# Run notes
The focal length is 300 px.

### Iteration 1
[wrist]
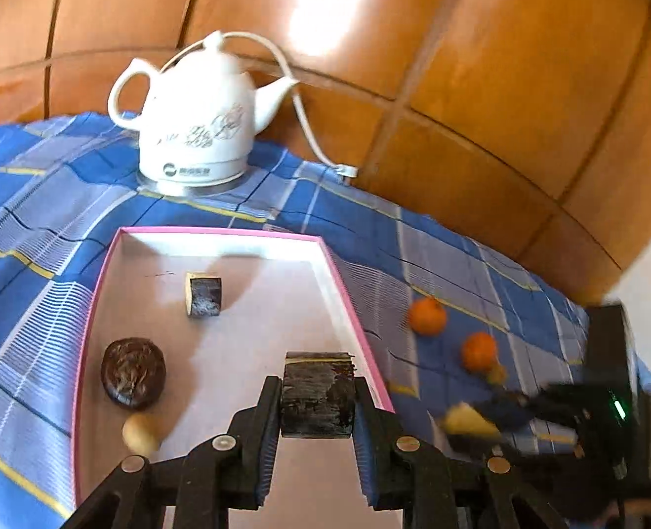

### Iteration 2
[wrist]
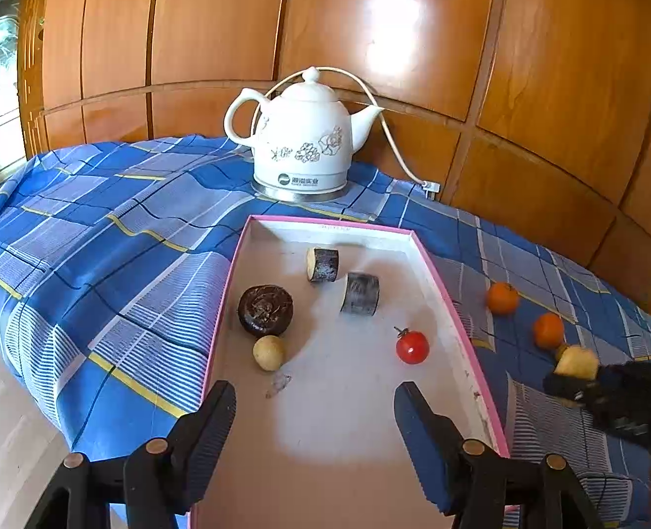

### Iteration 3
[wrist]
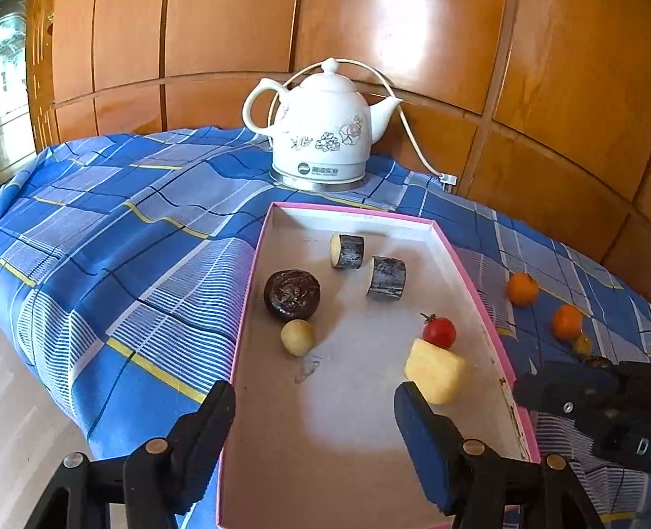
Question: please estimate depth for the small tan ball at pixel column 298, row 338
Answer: about 19.4 cm

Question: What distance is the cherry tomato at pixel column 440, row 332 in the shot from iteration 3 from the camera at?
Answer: about 21.2 cm

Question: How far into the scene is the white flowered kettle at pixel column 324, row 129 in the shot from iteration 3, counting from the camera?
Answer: about 38.4 cm

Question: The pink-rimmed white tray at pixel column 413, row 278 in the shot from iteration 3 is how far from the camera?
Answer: about 29.3 cm

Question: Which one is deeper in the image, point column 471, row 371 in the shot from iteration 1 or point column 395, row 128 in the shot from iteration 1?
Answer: point column 395, row 128 in the shot from iteration 1

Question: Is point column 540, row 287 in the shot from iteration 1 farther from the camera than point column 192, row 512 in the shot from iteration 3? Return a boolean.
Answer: true

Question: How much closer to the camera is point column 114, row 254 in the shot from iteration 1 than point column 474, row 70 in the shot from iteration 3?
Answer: 21.7 cm

